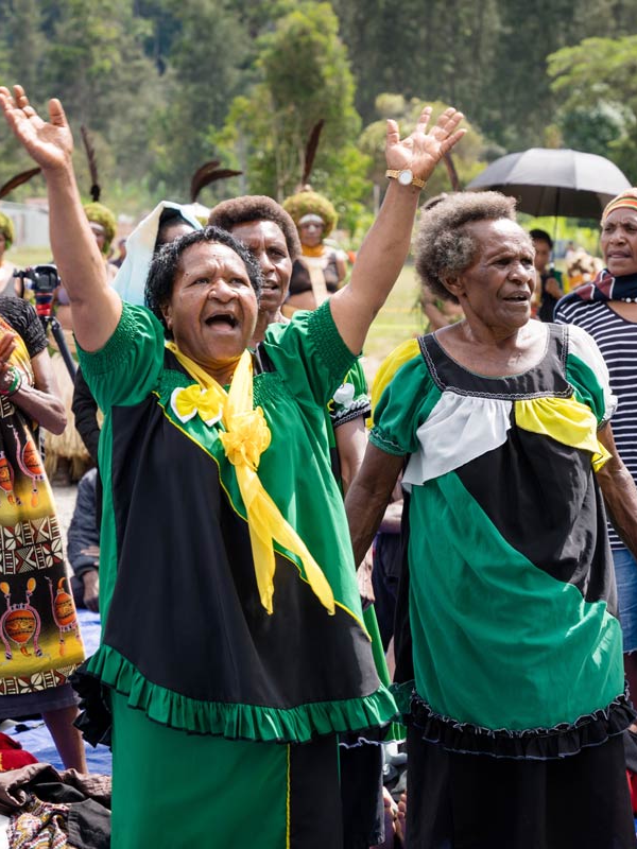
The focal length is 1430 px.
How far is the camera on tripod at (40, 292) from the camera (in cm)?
706.6
